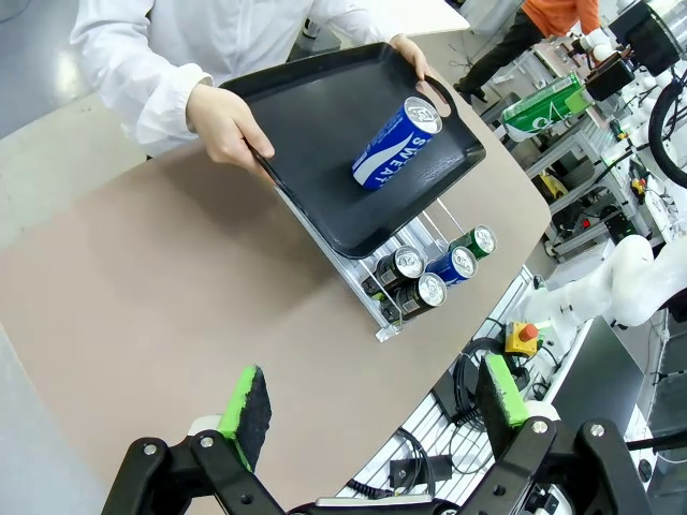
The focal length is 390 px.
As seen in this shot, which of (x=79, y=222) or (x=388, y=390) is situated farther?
(x=388, y=390)

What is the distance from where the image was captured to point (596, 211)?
233.8 centimetres

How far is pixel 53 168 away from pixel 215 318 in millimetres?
1363

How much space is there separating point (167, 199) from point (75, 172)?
1.165 metres

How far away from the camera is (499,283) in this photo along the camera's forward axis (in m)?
0.805

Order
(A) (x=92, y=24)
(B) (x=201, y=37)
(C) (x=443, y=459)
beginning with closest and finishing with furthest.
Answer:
1. (A) (x=92, y=24)
2. (B) (x=201, y=37)
3. (C) (x=443, y=459)

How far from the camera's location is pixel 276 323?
575 millimetres

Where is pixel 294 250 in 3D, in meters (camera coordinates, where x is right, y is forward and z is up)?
(-0.078, 0.630, 0.018)

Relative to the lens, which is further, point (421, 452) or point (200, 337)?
point (421, 452)

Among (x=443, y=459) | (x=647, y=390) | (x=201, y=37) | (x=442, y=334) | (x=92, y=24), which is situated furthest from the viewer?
(x=647, y=390)

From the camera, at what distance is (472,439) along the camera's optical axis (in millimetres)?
800

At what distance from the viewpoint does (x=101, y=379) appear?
439mm

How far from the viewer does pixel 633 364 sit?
3.541 ft

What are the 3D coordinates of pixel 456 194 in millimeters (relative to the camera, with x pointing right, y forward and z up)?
(259, 848, 152)

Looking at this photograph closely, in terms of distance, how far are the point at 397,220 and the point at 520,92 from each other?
3.154 metres

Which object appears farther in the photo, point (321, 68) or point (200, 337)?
point (321, 68)

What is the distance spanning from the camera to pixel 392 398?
1.992ft

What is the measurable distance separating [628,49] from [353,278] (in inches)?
20.88

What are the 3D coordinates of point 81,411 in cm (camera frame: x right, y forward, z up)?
(-35.0, 41.0, -20.0)

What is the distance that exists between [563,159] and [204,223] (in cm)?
274.6

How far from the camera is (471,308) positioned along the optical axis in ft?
2.448

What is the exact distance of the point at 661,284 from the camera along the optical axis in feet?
2.016

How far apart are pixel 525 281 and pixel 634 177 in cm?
155.9
